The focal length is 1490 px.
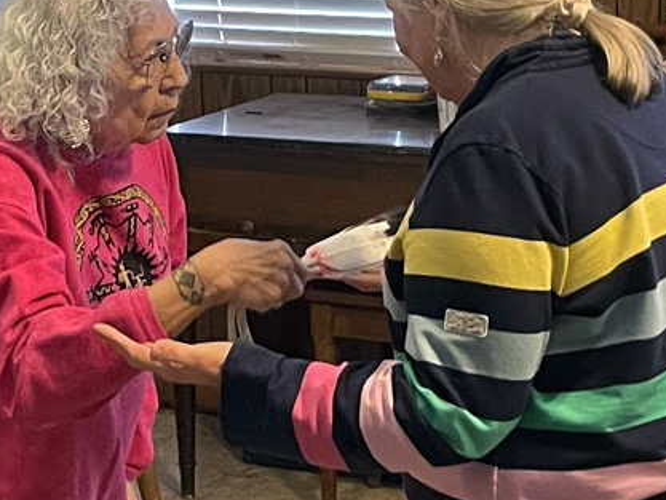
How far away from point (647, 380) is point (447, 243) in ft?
0.80

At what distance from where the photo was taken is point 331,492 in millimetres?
3397

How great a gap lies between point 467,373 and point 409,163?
6.24 ft

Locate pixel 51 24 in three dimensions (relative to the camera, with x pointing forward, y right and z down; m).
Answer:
(1.75, -0.33, -0.27)

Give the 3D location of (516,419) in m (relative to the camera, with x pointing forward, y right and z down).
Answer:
(1.38, 0.17, 0.16)

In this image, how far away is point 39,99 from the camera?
67.2 inches

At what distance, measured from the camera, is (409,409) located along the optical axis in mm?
1368

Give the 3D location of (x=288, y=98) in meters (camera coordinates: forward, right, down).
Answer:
(3.82, -0.11, -0.39)

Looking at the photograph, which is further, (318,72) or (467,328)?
(318,72)

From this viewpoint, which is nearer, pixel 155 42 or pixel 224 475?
pixel 155 42

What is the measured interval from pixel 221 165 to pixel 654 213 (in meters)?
2.13

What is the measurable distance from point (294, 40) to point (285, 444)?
269cm

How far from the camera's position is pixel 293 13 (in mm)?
3997

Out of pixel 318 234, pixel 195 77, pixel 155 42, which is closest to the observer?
pixel 155 42

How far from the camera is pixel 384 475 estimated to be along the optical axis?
3.61 metres

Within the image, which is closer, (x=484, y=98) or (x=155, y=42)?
(x=484, y=98)

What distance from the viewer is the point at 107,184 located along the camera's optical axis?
185cm

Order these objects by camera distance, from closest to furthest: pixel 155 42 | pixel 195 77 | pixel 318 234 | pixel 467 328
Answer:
pixel 467 328 < pixel 155 42 < pixel 318 234 < pixel 195 77

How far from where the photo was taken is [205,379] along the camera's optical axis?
1.48 m

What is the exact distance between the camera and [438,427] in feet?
4.44

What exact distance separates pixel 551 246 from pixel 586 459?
0.74 ft

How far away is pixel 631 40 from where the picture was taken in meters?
1.49

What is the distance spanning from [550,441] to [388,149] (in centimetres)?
184
